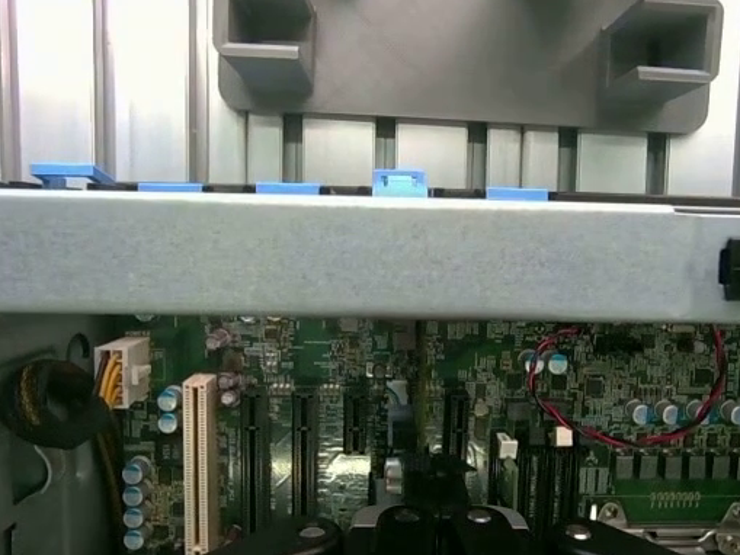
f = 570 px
Measured from the camera, is the spot at [135, 438] farther than the spot at [558, 310]?
a. Yes
b. No

a

Quick one: depth of the spot at [644, 105]?
a. 121 millimeters
b. 461 millimeters
c. 236 millimeters
d. 899 millimeters

c

What's the distance from my viewpoint to the spot at [493, 285]?
a. 79 millimeters
b. 133 millimeters

a

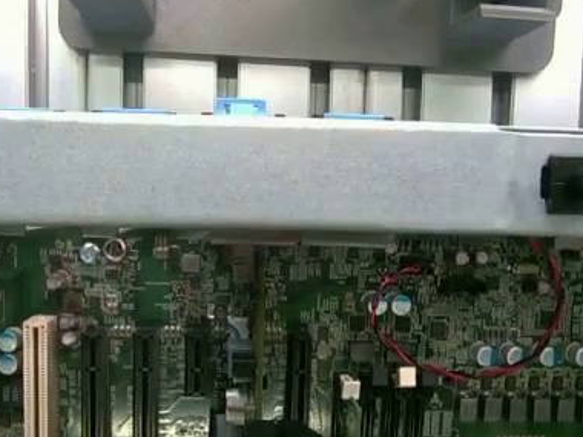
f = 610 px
Measured from the camera, is the spot at [304, 226] farther than the spot at [402, 382]?
a. No
b. Yes

a

Quick one: depth of the spot at [120, 331]?
a. 237 millimeters
b. 353 millimeters
c. 527 millimeters

a

What's the distance from my viewpoint to the spot at [487, 404]?
a. 463 millimeters
b. 250 millimeters
c. 855 millimeters
d. 135 millimeters

b

